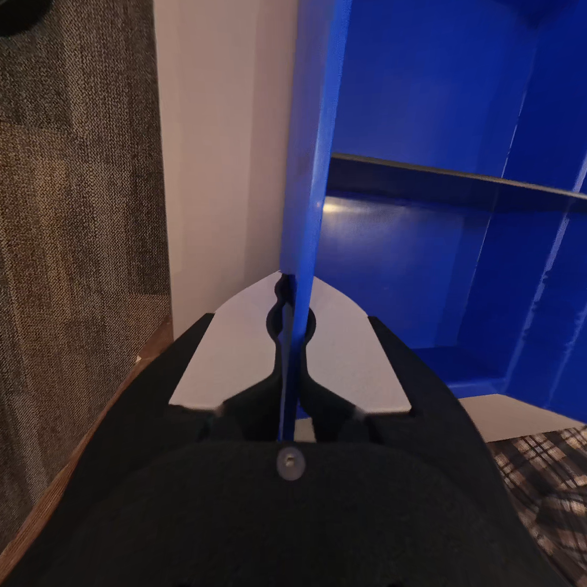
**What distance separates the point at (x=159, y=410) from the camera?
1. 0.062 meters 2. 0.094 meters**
1

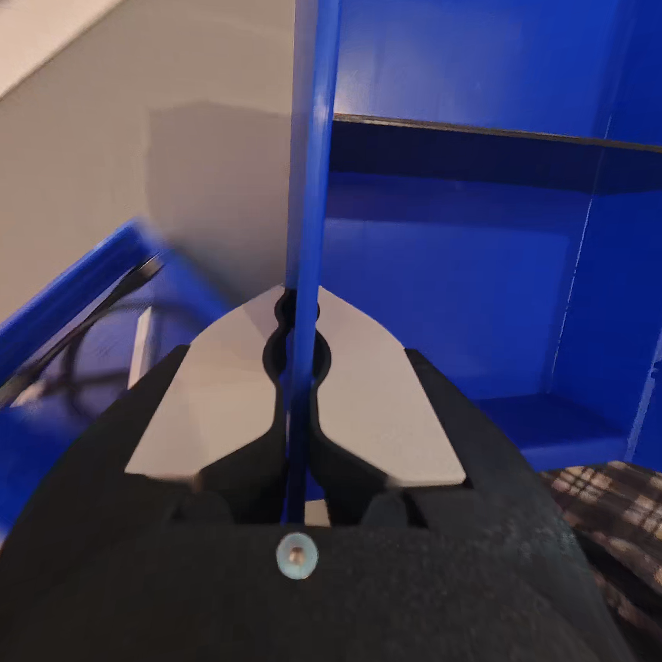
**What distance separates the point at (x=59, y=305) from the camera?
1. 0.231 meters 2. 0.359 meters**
1

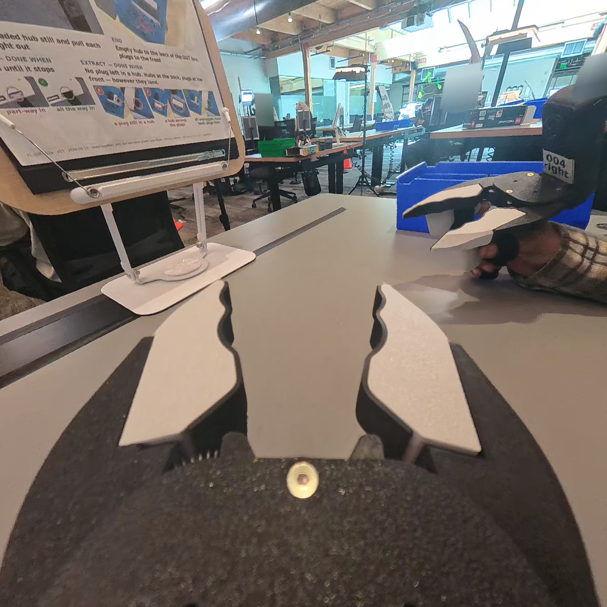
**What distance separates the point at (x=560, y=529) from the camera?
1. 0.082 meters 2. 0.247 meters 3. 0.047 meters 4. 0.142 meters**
3

